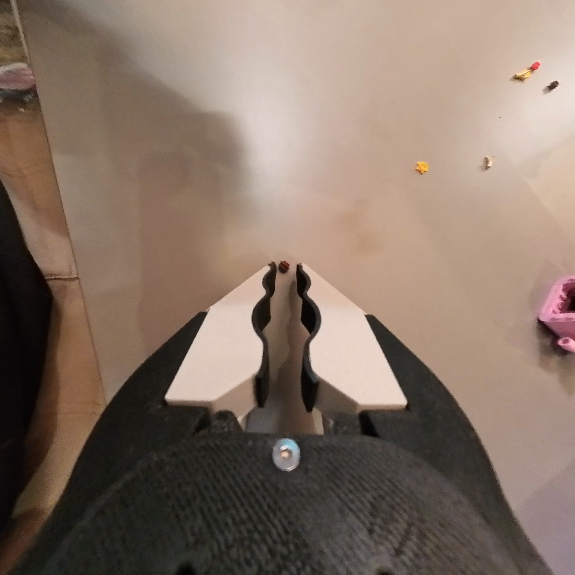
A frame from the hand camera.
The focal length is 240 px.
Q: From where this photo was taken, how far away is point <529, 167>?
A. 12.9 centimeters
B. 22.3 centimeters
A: B
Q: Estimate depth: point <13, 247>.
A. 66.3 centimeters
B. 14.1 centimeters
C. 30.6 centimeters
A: B
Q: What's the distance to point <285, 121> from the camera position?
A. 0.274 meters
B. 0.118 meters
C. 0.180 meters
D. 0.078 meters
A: C
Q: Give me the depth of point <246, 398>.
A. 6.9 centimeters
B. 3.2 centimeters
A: A
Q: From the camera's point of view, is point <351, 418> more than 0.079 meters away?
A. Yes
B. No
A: B
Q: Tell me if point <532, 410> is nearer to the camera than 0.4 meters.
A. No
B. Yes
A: B
